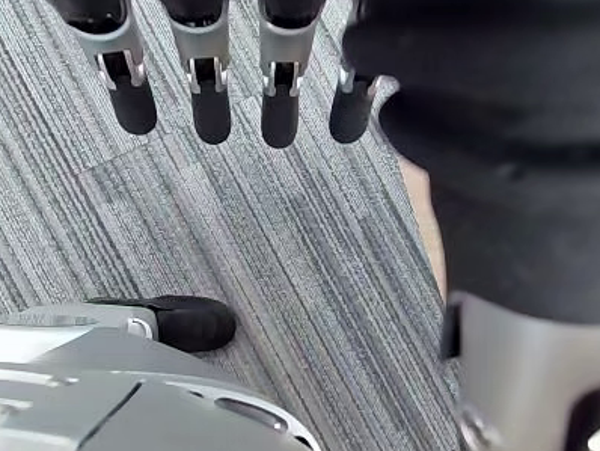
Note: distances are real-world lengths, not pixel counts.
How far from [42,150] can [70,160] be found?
0.107 feet

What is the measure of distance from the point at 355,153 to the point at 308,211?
11.3 cm

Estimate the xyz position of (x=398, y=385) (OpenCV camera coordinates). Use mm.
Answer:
(134, 218, 642)

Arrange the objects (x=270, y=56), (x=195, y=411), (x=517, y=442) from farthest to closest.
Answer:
(x=270, y=56), (x=195, y=411), (x=517, y=442)

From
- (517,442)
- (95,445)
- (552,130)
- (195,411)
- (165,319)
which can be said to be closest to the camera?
(552,130)

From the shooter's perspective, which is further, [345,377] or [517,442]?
[345,377]

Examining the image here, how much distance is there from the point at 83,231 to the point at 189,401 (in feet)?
1.555

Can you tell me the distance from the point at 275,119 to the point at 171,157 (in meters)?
0.424

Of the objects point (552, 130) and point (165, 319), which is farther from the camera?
point (165, 319)

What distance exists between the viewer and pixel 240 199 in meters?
0.603

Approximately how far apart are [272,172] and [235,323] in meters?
0.207

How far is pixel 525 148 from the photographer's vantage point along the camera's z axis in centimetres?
4.5

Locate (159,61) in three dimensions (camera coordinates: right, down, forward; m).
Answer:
(-0.186, -0.217, 0.588)

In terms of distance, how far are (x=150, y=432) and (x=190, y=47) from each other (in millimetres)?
109

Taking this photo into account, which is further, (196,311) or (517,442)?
(196,311)

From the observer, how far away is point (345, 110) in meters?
0.150

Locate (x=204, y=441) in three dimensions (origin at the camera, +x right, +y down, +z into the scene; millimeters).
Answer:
(-22, 50, 105)

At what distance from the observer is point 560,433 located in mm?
65

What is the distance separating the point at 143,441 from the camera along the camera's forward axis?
0.099m

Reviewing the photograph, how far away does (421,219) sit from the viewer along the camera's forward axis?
608 mm

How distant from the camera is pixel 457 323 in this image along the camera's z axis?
64mm

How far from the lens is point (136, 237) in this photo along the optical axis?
1.817 feet

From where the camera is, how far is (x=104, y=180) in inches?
21.57
